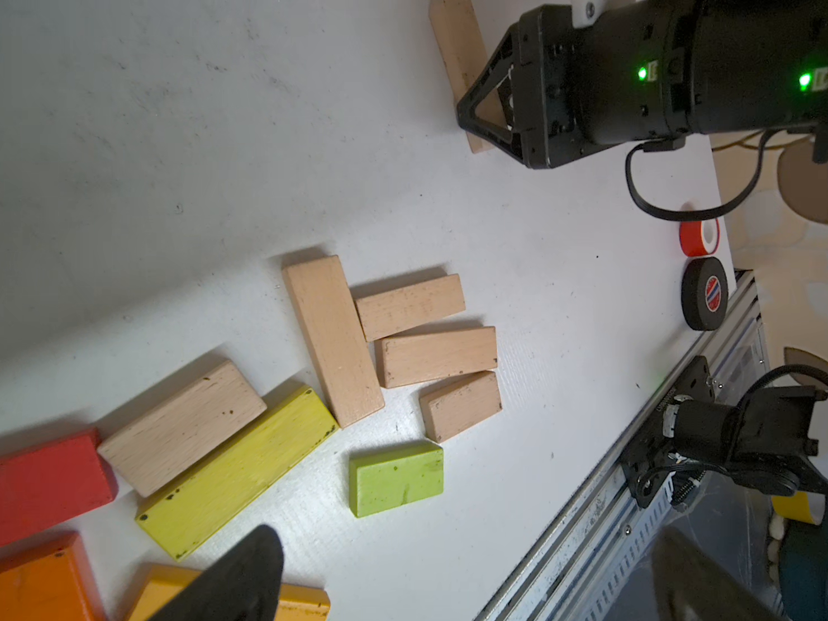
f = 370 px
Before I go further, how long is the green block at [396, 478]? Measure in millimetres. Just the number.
60
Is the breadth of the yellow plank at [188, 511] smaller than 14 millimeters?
No.
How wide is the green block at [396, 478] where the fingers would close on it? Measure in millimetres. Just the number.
33
